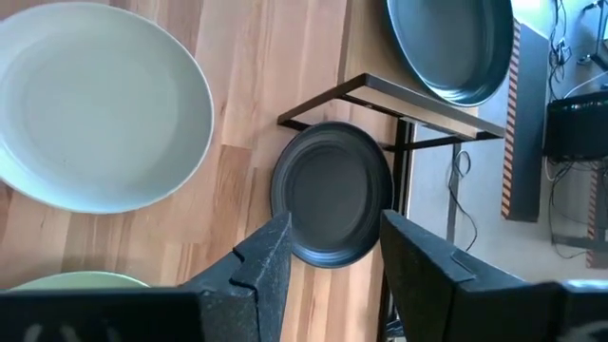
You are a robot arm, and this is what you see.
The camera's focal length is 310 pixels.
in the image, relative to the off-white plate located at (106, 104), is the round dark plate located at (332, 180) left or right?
right
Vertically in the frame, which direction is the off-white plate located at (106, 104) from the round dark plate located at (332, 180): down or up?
up
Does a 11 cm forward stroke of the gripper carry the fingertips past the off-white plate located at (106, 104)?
No.
